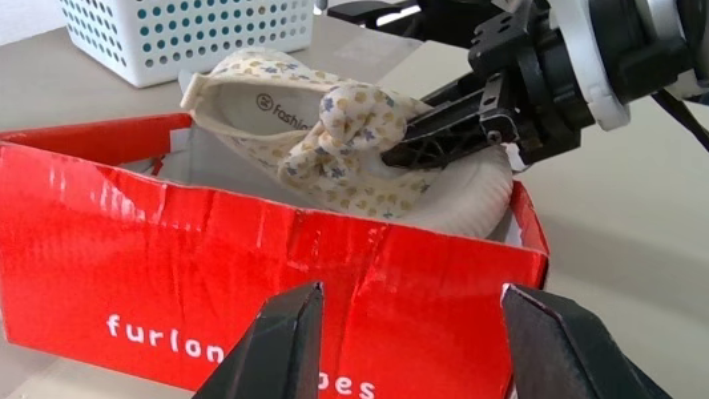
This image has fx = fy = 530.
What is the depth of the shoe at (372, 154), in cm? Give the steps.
True span ≈ 15.8 cm
Edge pixels: (187, 90), (508, 201)
Span in pixels = √((508 - 187)² + (201 - 90)²) = 340 px
Distance from the camera = focal length · true span / span in pixels = 530 · 15.8 / 340 = 24.6 cm
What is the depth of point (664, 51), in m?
0.199
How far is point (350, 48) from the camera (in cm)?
61.9
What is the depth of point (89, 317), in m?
0.209
